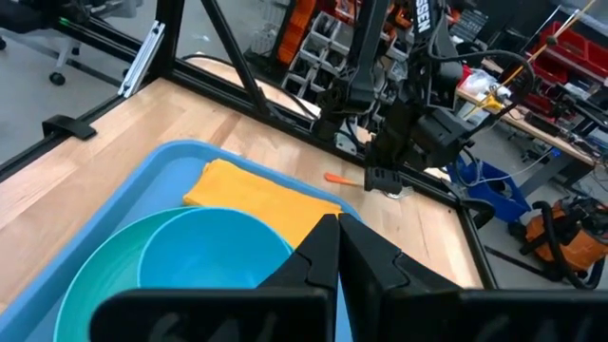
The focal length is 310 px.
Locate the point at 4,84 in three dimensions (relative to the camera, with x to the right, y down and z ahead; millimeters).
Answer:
(-1485, -437, 1499)

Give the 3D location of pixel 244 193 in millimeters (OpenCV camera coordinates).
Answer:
(-95, 32, 476)

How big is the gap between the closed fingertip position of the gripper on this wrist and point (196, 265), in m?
0.282

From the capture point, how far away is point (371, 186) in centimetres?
51.9

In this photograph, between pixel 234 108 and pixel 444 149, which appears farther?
pixel 234 108

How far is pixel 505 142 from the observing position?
12.856ft

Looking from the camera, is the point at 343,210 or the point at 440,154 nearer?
the point at 440,154

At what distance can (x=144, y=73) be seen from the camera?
22.11 inches

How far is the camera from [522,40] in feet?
11.934

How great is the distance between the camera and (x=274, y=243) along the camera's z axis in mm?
348

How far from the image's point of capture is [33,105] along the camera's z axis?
4.837 ft

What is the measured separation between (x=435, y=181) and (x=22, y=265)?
0.740m

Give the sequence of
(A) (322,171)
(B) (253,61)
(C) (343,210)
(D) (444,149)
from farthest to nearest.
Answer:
(B) (253,61) → (A) (322,171) → (C) (343,210) → (D) (444,149)

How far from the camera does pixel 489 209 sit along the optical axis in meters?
0.710

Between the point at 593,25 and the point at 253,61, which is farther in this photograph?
the point at 593,25

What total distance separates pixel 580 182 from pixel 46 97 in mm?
5189

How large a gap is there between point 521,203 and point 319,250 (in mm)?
3071

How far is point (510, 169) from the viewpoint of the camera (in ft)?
10.750

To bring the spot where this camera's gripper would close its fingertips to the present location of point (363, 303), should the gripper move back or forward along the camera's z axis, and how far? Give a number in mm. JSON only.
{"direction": "back", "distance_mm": 36}

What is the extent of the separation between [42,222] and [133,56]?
0.400 m

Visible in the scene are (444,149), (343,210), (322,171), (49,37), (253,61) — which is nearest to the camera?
(444,149)

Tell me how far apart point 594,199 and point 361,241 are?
9.681ft

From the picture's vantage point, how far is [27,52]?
1728 millimetres

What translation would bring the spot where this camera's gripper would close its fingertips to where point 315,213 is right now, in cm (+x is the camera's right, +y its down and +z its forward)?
(0.6, 4.8, 39.3)

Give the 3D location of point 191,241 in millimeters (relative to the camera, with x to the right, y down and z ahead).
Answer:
(-124, 75, 331)

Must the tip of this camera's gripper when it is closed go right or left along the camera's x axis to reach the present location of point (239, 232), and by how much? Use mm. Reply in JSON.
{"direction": "left", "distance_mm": 86}

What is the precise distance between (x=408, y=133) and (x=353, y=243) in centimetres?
44.9
